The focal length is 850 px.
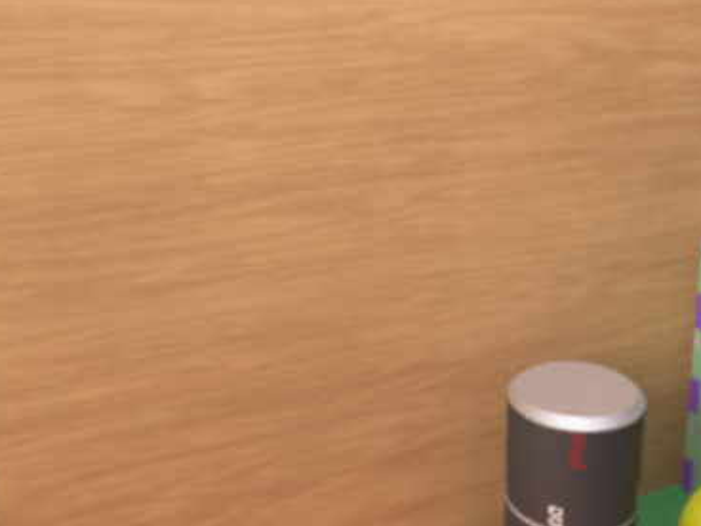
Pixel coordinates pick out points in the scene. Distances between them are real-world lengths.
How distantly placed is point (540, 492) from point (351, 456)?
9.6 cm

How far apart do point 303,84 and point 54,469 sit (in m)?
0.199

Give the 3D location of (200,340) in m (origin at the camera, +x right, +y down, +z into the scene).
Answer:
(-0.067, 0.034, 0.388)

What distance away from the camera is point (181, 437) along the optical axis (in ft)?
1.310

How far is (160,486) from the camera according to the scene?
1.322ft

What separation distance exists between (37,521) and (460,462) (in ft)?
0.694

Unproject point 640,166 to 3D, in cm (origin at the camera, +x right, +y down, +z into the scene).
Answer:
(16.0, -5.3, 45.4)

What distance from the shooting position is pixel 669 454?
0.529 m

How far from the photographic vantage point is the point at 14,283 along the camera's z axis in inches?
13.81

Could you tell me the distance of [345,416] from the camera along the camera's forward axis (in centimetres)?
42.9

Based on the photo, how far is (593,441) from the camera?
382 mm

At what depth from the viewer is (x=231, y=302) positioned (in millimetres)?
388

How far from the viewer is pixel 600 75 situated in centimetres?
42.6

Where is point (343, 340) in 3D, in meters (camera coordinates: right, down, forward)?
(-0.003, 0.037, 0.416)

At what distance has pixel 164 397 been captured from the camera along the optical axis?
0.390m
